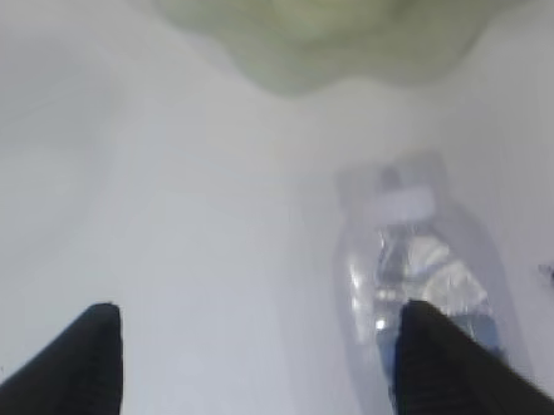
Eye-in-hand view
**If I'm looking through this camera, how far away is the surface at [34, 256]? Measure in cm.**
35.8 centimeters

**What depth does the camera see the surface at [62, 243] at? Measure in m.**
0.358 meters

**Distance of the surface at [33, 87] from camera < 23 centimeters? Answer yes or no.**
no

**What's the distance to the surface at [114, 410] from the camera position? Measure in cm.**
11.5 centimeters

